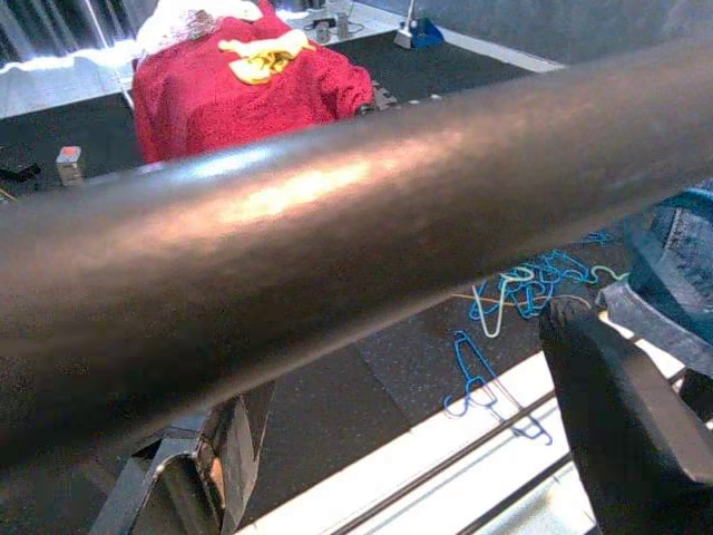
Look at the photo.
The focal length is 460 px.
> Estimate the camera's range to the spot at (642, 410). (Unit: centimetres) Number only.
7.0
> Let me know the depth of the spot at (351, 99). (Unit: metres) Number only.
1.184
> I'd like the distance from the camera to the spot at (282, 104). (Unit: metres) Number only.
1.215
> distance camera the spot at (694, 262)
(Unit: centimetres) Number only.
39.4
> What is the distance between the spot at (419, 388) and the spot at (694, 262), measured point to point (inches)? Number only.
29.9
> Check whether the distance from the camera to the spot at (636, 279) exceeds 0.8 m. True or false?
False
